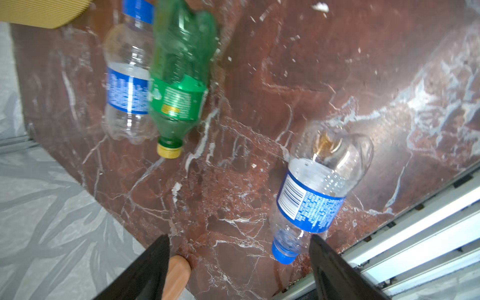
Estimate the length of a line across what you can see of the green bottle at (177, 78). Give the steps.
True span ~ 5.6 cm
Edges: (151, 77), (208, 81)
Apparent span = sqrt((208 - 151)**2 + (81 - 77)**2) = 57 px
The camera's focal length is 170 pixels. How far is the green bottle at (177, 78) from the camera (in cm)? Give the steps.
Depth = focal length * true span / apparent span = 170 * 5.6 / 57 = 16.7 cm
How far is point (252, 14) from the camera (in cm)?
17.2
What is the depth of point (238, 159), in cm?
23.0
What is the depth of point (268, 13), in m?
0.166
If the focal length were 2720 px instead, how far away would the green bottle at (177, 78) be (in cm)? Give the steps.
Depth = focal length * true span / apparent span = 2720 * 5.6 / 57 = 267.2 cm
